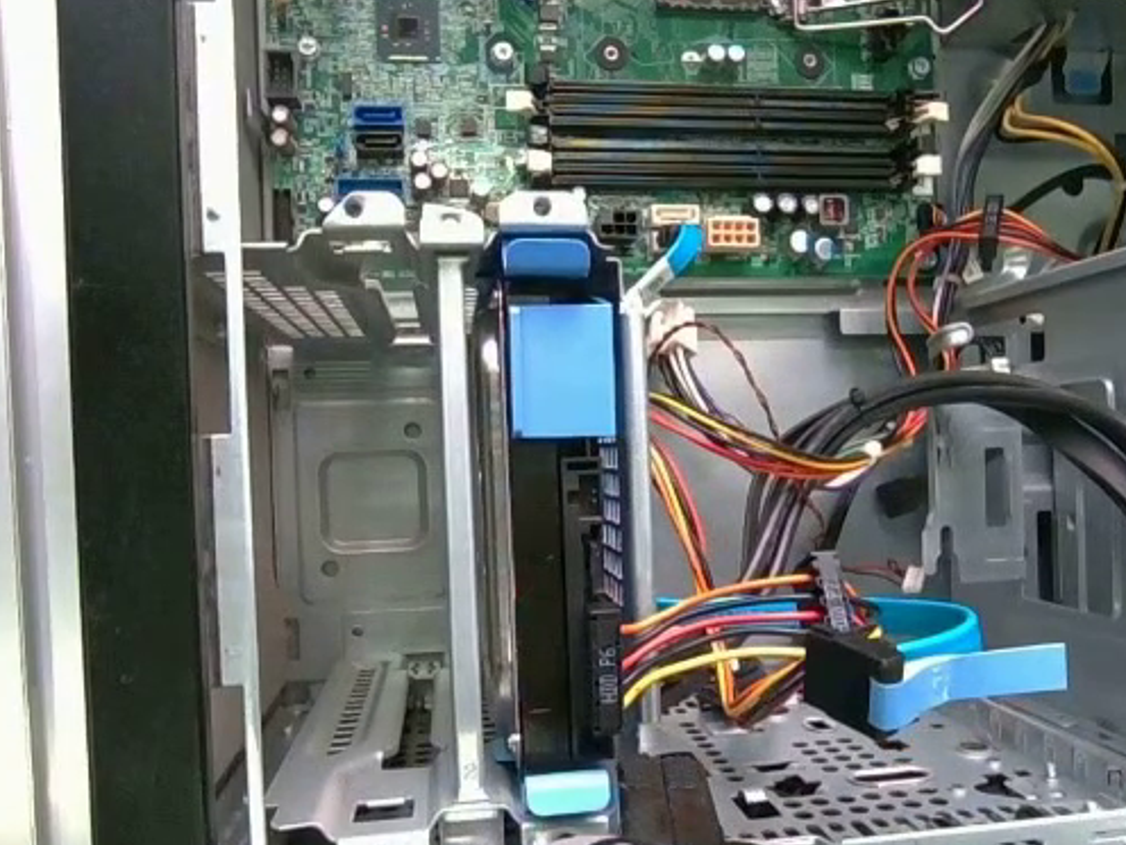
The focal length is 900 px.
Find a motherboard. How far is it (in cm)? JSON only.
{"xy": [468, 51], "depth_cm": 32.0}
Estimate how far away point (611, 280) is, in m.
0.191
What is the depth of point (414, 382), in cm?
33.0
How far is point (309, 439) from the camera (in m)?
0.327
